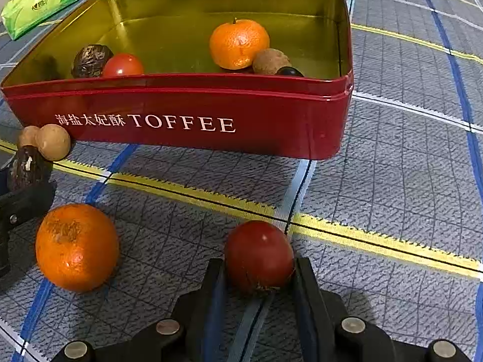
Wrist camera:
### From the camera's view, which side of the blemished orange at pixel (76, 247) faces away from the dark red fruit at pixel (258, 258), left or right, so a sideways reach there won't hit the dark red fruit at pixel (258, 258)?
Left.

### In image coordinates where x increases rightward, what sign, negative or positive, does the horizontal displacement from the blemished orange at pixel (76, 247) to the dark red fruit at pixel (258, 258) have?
Positive.

